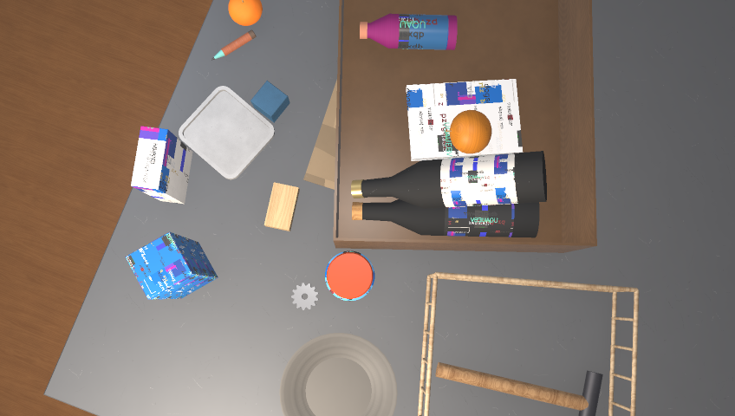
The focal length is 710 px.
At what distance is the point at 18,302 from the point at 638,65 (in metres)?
1.692

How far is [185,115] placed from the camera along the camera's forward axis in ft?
4.113

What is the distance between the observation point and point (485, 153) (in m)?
1.233

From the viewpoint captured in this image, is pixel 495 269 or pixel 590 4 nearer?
pixel 590 4

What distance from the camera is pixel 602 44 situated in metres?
1.287

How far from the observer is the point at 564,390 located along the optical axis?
3.965 ft

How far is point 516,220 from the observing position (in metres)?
1.125

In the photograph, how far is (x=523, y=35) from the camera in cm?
128.3

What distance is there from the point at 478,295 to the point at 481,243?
0.182 m

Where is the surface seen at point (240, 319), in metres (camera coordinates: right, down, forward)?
(-0.218, 0.191, 1.211)

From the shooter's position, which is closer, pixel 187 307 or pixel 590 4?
pixel 590 4

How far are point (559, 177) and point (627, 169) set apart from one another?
0.411 feet

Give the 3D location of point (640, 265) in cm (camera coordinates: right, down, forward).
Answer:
(48.0, 10.1, 123.8)

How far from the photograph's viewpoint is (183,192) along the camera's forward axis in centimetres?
121.5

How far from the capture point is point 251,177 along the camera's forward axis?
4.076 ft

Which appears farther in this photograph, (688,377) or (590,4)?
(688,377)

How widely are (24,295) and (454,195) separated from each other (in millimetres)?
1433
